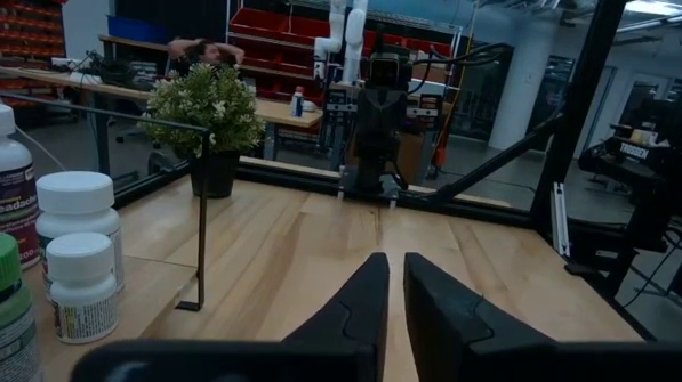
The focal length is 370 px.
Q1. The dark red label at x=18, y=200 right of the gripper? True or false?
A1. false

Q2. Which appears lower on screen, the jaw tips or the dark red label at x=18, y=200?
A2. the jaw tips

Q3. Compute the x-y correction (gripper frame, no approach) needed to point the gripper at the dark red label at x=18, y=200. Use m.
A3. 0.282 m to the left, 0.036 m down

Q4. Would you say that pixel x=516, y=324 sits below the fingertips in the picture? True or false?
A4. true

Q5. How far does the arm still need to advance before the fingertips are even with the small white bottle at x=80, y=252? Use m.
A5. approximately 0.108 m

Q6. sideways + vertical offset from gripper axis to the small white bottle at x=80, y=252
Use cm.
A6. 18.9 cm to the left, 4.8 cm down

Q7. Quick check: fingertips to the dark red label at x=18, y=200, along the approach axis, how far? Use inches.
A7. approximately 6.8 in

